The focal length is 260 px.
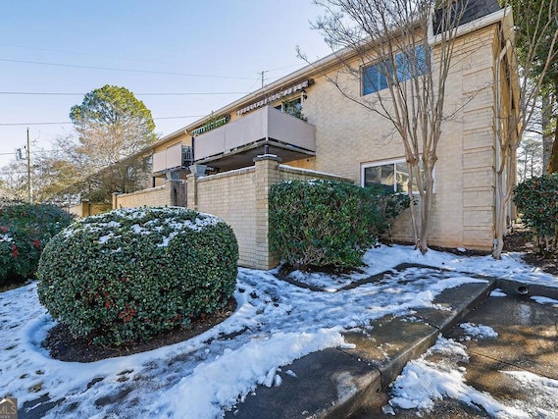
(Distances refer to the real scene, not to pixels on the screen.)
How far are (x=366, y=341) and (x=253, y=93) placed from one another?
10903 mm

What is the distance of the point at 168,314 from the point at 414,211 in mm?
6912

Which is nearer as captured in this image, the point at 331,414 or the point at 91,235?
the point at 331,414

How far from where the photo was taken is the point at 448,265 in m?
5.78

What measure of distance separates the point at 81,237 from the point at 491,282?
5806 millimetres

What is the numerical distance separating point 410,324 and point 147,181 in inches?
703

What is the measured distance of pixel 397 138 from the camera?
26.1 feet

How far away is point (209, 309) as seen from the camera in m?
2.93

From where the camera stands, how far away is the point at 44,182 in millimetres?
16642

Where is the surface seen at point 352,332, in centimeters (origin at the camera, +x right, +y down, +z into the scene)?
(73, 122, 262)

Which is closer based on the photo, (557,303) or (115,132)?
(557,303)

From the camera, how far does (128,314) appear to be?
7.76 ft

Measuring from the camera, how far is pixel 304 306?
3488 mm

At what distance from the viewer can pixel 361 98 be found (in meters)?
8.74

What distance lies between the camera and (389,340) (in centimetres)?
243

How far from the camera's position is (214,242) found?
3022 mm

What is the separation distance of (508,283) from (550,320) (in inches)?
47.7

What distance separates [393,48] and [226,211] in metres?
6.38

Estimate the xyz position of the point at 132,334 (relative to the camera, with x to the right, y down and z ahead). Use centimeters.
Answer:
(-139, 118, 241)

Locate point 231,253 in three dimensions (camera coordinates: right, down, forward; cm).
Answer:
(-61, 56, 329)

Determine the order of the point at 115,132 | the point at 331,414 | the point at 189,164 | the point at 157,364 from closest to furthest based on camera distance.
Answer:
the point at 331,414, the point at 157,364, the point at 189,164, the point at 115,132

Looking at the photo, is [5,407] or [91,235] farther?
[91,235]

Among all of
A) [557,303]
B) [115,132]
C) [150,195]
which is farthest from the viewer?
[115,132]
